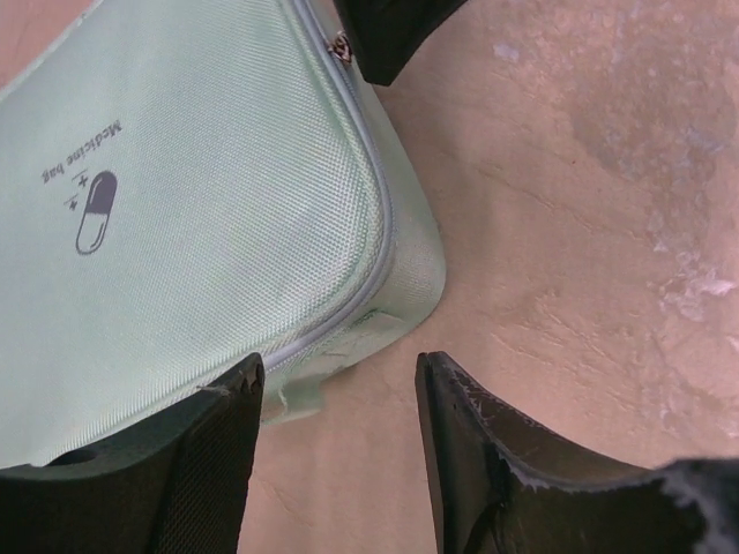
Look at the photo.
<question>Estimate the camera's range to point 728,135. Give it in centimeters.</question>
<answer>Maybe 20.7 centimeters.</answer>
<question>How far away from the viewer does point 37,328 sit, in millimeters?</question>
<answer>Roughly 233 millimeters from the viewpoint.</answer>
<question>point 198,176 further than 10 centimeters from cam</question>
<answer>Yes</answer>
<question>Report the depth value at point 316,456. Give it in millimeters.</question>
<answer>The camera is 263 millimeters from point 316,456.</answer>
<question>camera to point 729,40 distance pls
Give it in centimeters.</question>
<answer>Its depth is about 21.3 centimeters.</answer>
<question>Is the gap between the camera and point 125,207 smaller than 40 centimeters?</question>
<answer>Yes</answer>
